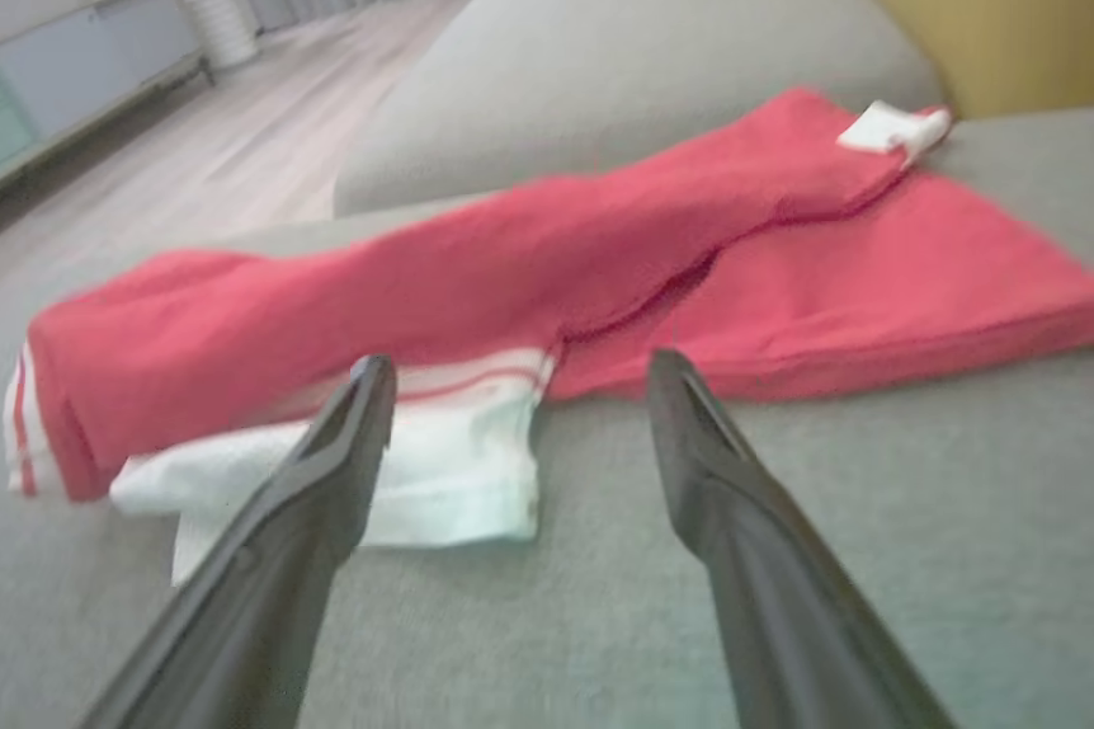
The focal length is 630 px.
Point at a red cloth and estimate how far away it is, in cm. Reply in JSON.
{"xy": [792, 257], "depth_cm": 22.1}
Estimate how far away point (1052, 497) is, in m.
0.149
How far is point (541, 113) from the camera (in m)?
0.548
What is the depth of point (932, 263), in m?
0.212
